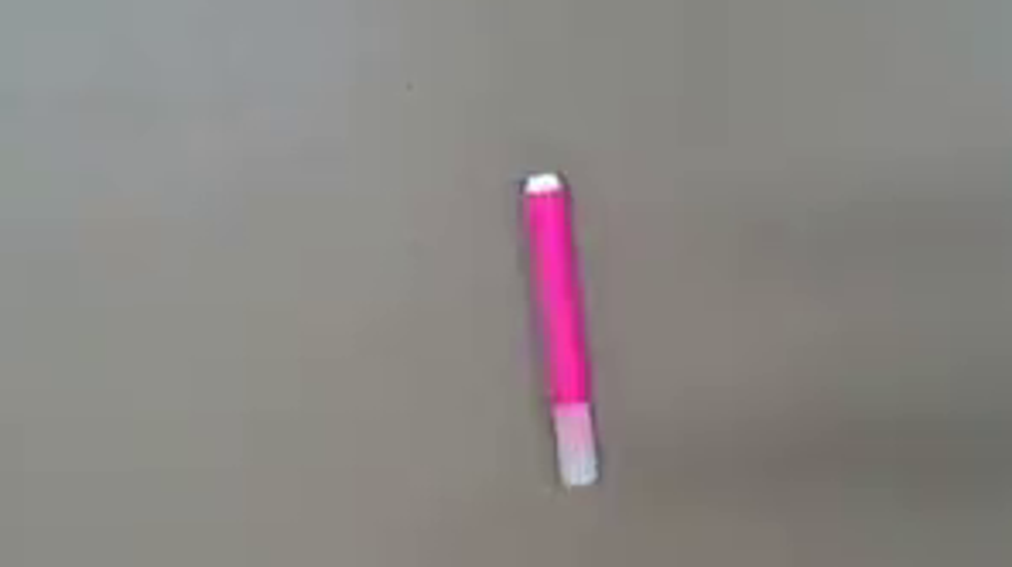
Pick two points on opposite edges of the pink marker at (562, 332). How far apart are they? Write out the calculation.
Physical size ≈ 13.5 cm
Edges: (544, 174), (581, 486)
Apparent size = √((581 - 544)² + (486 - 174)²) = 314 px
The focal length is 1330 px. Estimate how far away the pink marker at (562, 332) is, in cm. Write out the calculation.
Distance = focal length × physical size / apparent size = 1330 × 13.5 / 314 = 57.2 cm
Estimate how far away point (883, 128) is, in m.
0.549
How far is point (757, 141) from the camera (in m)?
0.551
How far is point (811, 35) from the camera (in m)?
0.541
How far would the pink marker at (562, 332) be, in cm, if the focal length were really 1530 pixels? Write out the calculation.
Distance = focal length × physical size / apparent size = 1530 × 13.5 / 314 = 65.8 cm
